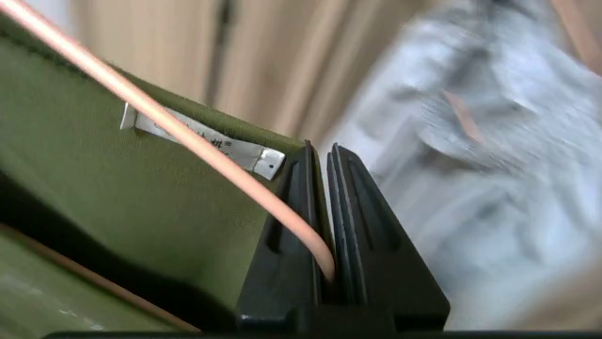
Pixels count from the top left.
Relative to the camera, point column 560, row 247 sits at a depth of 21.4 centimetres.
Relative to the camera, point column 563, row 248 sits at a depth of 21.4 centimetres.
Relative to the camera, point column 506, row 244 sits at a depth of 24.5 centimetres.
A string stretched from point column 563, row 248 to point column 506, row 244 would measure 3.7 centimetres.
